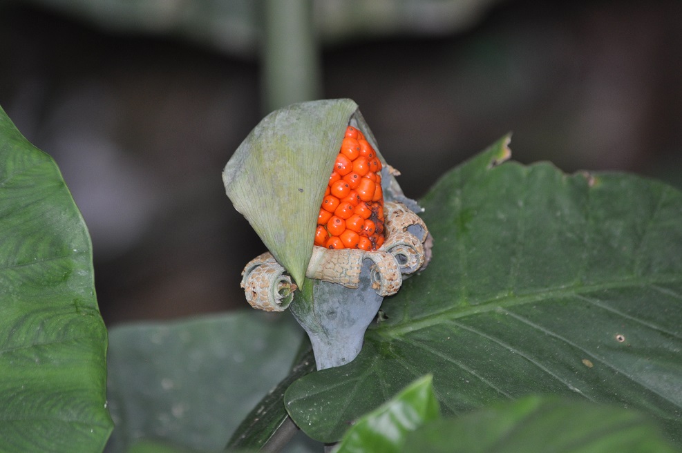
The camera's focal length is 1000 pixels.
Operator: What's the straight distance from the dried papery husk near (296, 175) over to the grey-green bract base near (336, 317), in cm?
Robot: I'd say 6.6 centimetres.
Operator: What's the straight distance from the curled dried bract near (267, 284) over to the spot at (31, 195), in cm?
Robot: I'd say 11.1 centimetres.
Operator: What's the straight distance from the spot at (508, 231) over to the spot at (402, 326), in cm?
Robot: I'd say 7.9 centimetres.
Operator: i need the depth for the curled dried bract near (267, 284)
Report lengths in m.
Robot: Around 0.401 metres.
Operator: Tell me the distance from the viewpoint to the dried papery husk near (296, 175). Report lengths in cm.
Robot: It's about 39.4 centimetres away.
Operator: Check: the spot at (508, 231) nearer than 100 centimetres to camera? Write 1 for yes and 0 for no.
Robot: 1
